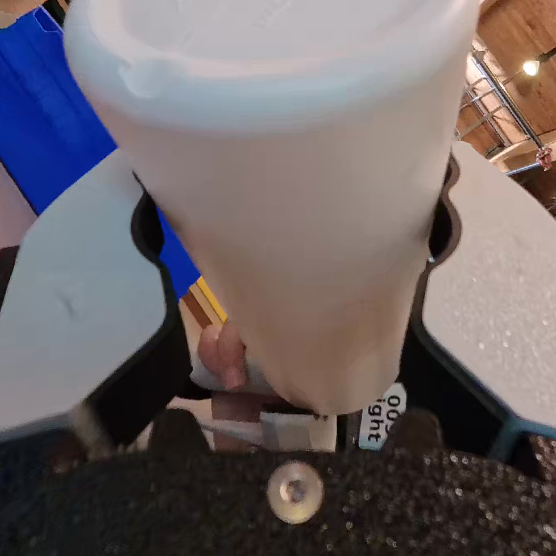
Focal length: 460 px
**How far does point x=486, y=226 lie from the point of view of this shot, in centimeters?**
I'd estimate 8.9 cm.

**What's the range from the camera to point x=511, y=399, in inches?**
Maybe 2.6 in.

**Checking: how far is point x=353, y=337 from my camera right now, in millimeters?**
123 mm, roughly.

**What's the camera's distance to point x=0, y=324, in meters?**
It's 0.077 m away.

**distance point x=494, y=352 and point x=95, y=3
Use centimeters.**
Roughly 8.5 cm in a straight line.

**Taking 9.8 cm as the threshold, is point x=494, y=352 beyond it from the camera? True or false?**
false

